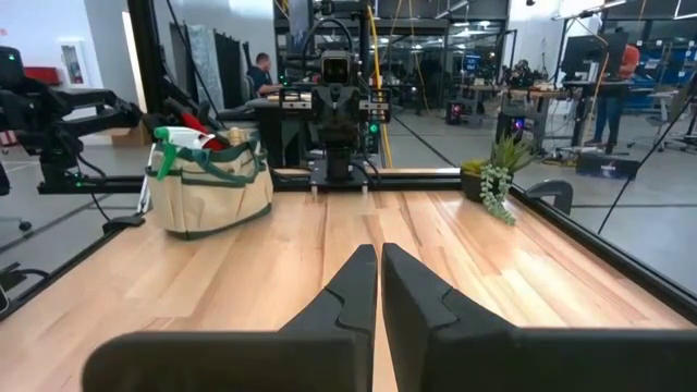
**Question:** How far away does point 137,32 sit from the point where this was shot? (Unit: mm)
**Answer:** 650

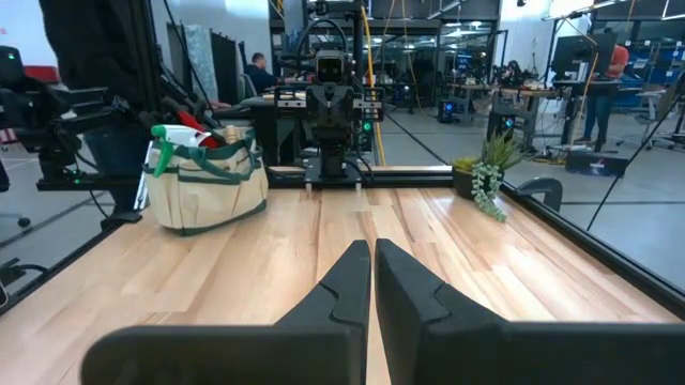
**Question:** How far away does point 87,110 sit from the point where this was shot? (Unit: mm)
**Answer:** 802

